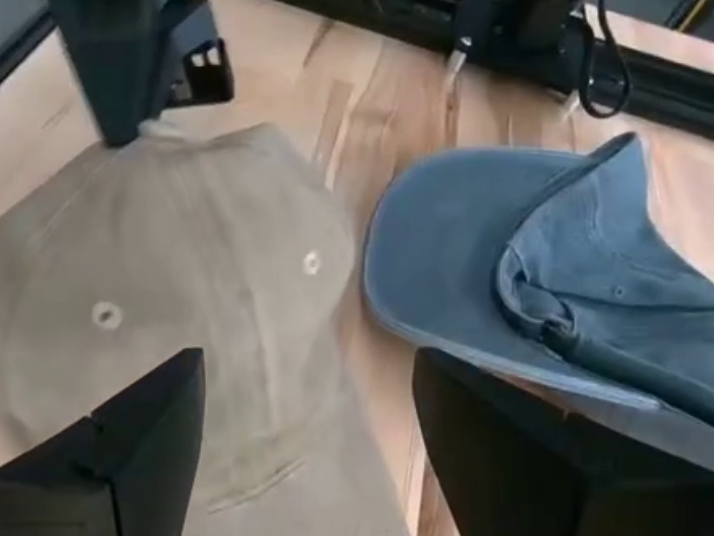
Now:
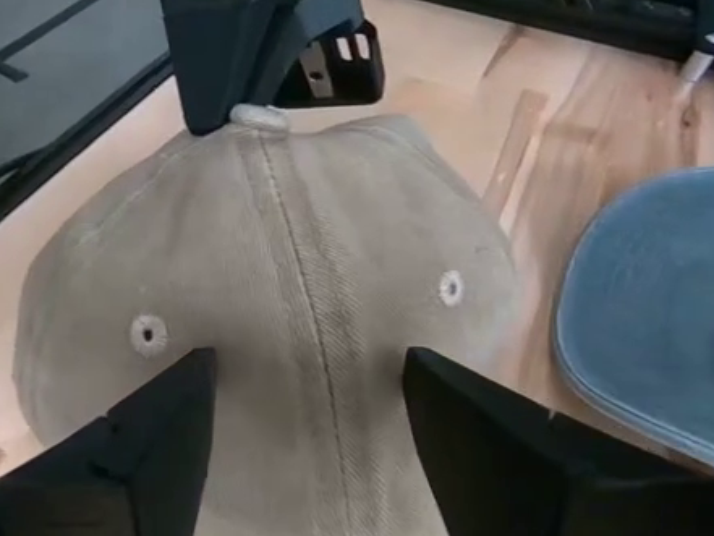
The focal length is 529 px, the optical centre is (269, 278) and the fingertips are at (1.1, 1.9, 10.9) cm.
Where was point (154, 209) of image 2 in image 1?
[90, 215]
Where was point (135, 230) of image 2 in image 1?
[78, 233]
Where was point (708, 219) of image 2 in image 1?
[462, 187]
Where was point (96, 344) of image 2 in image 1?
[63, 325]
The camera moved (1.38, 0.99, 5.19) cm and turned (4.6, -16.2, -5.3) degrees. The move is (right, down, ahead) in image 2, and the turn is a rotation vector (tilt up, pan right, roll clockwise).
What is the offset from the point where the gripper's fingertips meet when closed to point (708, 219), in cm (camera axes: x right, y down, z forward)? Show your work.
In image 1: (462, 187)
Lens distortion: too large to triangulate
Estimated depth ≈ 23.0 cm
Right of the camera ≈ 19.3 cm
Down from the camera ≈ -2.6 cm
Offset = (right, down, depth) - fingertips = (19.3, -2.6, 23.0) - (1.1, 1.9, 10.9) = (18.2, -4.5, 12.1) cm
Between the fingers? no
